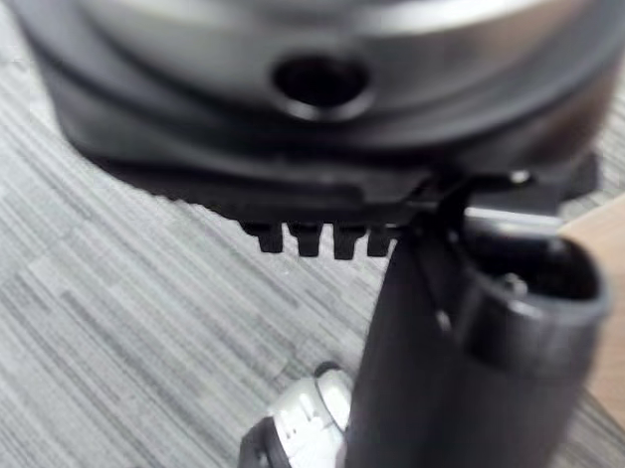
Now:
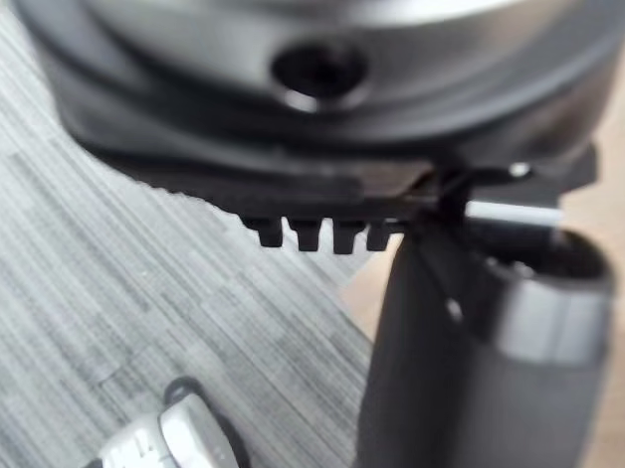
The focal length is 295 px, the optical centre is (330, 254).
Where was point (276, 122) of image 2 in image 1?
moved
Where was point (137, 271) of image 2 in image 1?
[279, 271]
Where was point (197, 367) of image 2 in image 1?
[351, 354]
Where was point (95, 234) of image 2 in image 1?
[233, 240]
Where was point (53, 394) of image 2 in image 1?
[239, 392]
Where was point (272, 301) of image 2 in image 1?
hidden
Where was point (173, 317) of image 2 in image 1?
[321, 311]
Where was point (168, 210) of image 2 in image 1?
hidden
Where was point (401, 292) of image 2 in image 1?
on the gripper
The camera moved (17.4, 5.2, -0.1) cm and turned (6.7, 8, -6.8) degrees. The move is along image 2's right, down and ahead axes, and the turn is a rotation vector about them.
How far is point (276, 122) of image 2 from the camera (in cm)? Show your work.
Match in image 1: it moved, so can't triangulate
Estimated depth ~ 4.3 cm
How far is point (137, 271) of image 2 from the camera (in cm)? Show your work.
Match in image 1: (279, 271)
Lens distortion: small
Corrected for the turn = (279, 271) rotated by (-6.7, -8, 6.8) degrees = (230, 298)
Parallax in x = 230 - 137 = 93 px
Pixels from centre = 230 - 330 = -100 px
Depth = (focal length * move right - pixels from centre * move ahead) / parallax = (295 * 17.4 - (-100) * (-0.1)) / 93 = (5133 - 10) / 93 = 5123 / 93 = 55.1 cm
